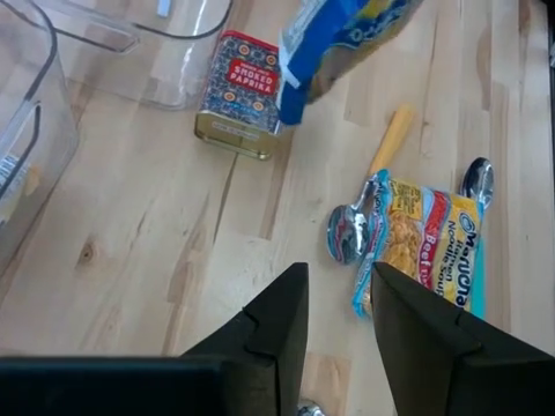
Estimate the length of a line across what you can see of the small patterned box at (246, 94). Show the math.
True size ≈ 8.9 cm
Edge pixels: (231, 149), (262, 42)
Size in pixels = sqrt((262 - 231)^2 + (149 - 42)^2) = 111 px
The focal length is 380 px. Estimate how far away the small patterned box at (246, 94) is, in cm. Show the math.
Distance = focal length * true size / size in pixels = 380 * 8.9 / 111 = 30.5 cm
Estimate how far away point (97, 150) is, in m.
0.282
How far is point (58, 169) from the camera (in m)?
0.271
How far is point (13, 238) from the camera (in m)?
0.250
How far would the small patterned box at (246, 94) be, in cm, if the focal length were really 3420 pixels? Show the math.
Distance = focal length * true size / size in pixels = 3420 * 8.9 / 111 = 274.2 cm
